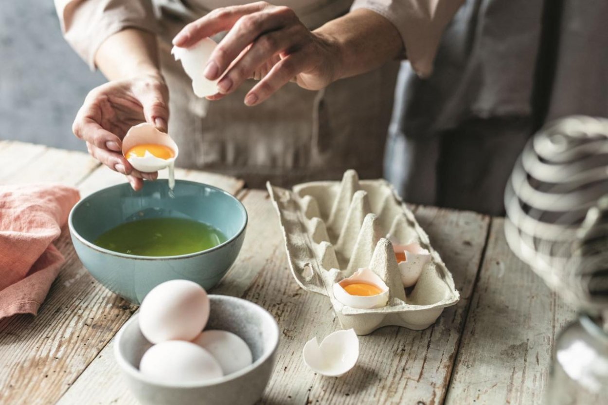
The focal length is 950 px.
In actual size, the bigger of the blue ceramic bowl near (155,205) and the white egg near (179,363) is the blue ceramic bowl.
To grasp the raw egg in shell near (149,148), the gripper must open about four centimetres.
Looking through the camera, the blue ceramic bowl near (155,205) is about ninety centimetres away.
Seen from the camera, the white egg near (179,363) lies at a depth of sixty-seven centimetres.
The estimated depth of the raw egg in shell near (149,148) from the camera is eighty-nine centimetres.
